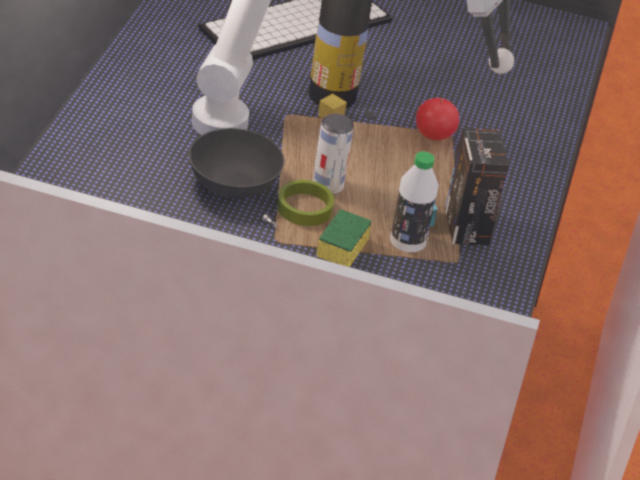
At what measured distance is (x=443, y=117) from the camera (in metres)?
2.763

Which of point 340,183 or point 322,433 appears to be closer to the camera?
point 322,433

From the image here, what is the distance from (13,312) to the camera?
2.382 m

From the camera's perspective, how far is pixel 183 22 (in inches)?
118.36

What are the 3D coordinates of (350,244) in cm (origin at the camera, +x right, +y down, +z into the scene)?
(4.8, 0.7, 250.1)

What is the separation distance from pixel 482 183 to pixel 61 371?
71.6cm

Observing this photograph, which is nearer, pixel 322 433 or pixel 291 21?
pixel 322 433

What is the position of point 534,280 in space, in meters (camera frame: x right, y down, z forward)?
(0.343, 0.065, 2.553)

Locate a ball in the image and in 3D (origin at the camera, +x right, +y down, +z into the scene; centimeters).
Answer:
(504,61), at (29.1, -28.2, 252.3)

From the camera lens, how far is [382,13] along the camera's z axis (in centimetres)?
308.4

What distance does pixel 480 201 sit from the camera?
254.1cm

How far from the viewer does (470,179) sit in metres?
2.510

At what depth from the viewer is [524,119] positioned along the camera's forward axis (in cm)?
289.7

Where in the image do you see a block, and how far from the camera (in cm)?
[331, 106], 279.4 cm

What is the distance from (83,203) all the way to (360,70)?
77.5 cm

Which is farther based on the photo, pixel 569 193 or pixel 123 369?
pixel 569 193

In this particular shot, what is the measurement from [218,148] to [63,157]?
0.844 ft

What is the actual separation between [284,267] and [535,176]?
29.02 inches

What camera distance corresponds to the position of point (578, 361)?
3565 millimetres
